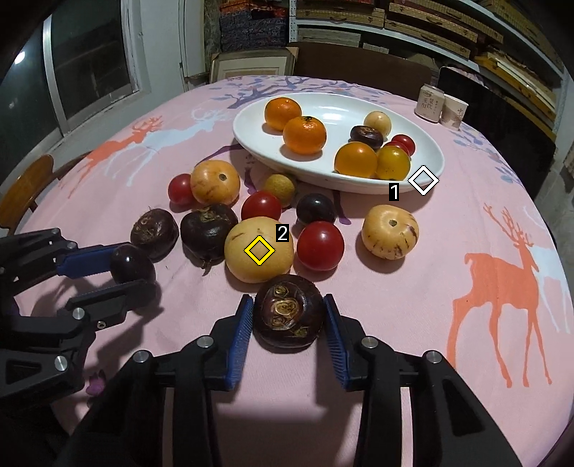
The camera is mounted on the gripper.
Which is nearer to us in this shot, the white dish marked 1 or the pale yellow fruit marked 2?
the pale yellow fruit
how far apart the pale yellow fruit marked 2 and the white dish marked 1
0.149 metres
